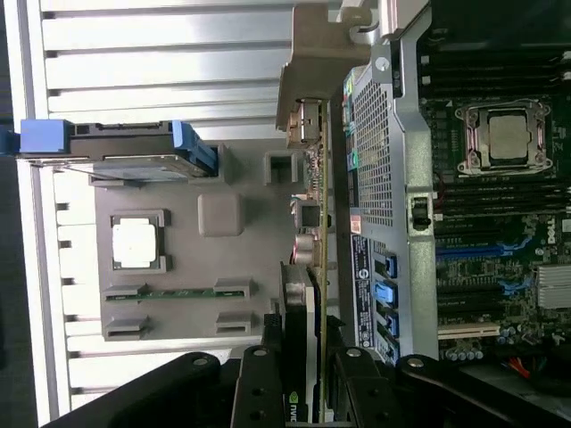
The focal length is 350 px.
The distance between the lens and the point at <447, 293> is 366 millimetres.
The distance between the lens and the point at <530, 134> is 359 millimetres.
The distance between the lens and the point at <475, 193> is 363 millimetres.
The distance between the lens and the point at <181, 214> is 366 millimetres.
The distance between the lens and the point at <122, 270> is 353 millimetres.
